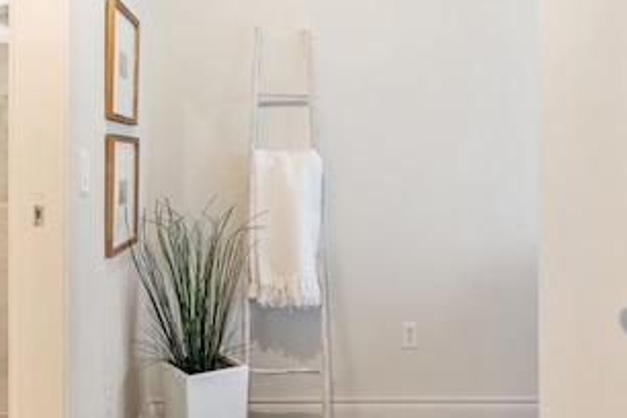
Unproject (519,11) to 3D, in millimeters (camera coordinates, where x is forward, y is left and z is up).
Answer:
(3067, -933, 908)

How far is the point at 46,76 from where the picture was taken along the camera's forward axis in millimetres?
1688

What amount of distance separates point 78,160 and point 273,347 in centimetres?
153

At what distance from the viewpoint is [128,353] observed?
2634 millimetres

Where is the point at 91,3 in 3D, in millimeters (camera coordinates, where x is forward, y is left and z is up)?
(1951, 677, 626)

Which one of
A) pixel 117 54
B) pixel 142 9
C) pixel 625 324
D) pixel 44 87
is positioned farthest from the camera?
pixel 142 9

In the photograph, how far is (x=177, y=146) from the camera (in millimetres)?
2998

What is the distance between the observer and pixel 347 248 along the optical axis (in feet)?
10.2

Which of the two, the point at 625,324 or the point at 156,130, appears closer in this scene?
the point at 625,324

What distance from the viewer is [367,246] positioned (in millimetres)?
3104

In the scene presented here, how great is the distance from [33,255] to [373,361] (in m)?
1.84

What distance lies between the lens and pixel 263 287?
2.85 meters

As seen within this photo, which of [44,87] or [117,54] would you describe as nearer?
[44,87]

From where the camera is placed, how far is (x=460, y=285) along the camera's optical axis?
3.15m

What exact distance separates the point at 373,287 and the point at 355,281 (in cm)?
9

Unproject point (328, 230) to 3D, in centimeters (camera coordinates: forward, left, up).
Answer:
(309, -6, -9)

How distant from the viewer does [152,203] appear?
2972 mm

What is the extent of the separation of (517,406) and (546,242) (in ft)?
7.30

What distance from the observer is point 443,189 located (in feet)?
10.2

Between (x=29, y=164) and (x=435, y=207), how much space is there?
6.32ft

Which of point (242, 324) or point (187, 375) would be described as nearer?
point (187, 375)

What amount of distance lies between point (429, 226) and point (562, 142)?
203 centimetres

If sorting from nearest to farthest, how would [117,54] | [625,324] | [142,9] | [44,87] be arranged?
[625,324] → [44,87] → [117,54] → [142,9]
